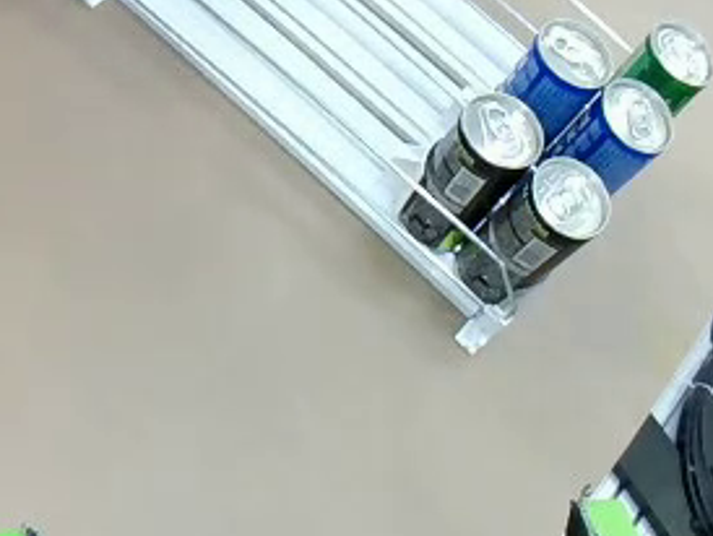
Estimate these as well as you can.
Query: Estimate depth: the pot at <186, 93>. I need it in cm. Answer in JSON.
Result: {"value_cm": null}
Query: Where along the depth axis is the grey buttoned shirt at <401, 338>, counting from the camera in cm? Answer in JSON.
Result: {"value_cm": null}
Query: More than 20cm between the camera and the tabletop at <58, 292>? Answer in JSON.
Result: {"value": true}
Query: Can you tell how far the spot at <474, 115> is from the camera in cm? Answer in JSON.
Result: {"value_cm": 54.4}
